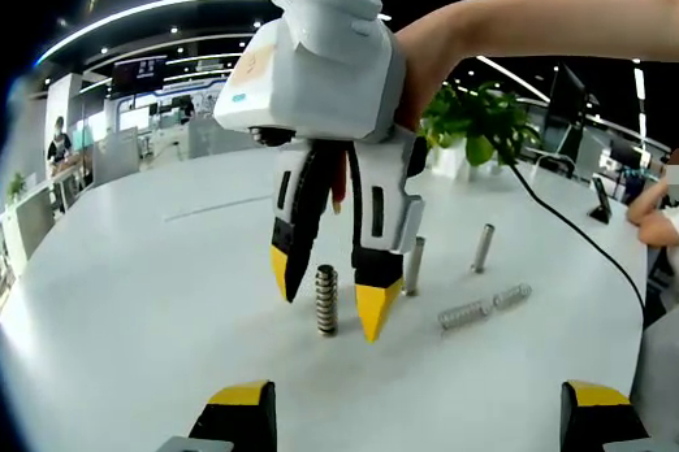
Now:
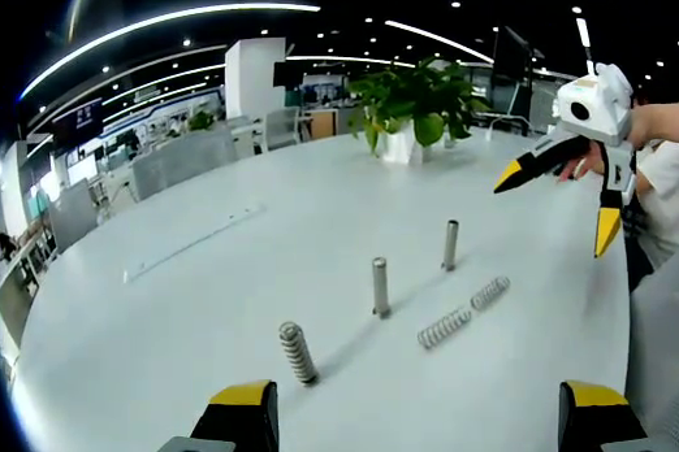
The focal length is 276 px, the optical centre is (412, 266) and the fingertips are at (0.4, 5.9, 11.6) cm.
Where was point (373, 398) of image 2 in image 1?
[387, 361]
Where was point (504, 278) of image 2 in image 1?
[527, 286]
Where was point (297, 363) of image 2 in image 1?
[324, 307]
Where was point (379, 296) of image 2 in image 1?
[410, 275]
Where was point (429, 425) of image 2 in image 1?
[436, 397]
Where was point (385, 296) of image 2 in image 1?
[416, 277]
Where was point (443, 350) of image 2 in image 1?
[460, 335]
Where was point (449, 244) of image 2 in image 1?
[482, 247]
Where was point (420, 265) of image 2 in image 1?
[451, 264]
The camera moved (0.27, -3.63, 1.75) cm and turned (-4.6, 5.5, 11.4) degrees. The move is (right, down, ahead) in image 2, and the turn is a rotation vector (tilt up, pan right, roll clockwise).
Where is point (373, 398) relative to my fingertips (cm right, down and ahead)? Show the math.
Match in image 1: (387, 361)
Lens distortion: too large to triangulate
Depth by eye: about 17.8 cm
Right of the camera: about -2.7 cm
Down from the camera: about 9.3 cm
Offset = (right, down, depth) - fingertips = (-2.7, 9.3, 17.8) - (0.4, 5.9, 11.6) = (-3.1, 3.4, 6.2) cm
If I closed now, would that point be between the fingertips? no
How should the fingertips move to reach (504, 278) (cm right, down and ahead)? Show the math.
Match in image 1: (527, 286)
Lens distortion: small
Corrected for the turn = (527, 286) rotated by (4.6, -5.5, -11.4) degrees = (497, 244)
Disparity in y = 244 - 278 = -34 px
Pixels from centre = 244 - 266 = -22 px
Depth = (focal length * move down - pixels from centre * move ahead) / disparity = (276 * (-3.63) - (-22) * 1.75) / (-34) = (-1001.88 - (-38.5)) / (-34) = -963.38 / (-34) = 28.3 cm
Right of the camera: about 9.7 cm
Down from the camera: about 1.3 cm
Offset = (right, down, depth) - fingertips = (9.7, 1.3, 28.3) - (0.4, 5.9, 11.6) = (9.3, -4.6, 16.7) cm
If I closed now, would that point be between the fingertips? no
